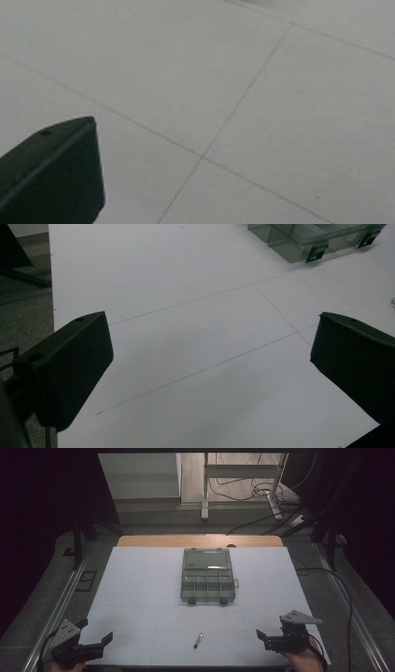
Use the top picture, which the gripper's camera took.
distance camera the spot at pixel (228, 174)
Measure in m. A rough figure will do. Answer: 0.18 m
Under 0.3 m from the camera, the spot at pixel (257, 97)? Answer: Yes
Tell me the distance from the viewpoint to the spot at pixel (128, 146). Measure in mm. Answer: 202 mm
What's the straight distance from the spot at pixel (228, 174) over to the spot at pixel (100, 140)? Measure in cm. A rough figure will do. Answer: 7 cm
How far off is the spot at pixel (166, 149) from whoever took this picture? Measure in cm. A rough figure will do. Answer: 20 cm
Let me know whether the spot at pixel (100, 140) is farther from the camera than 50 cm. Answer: No
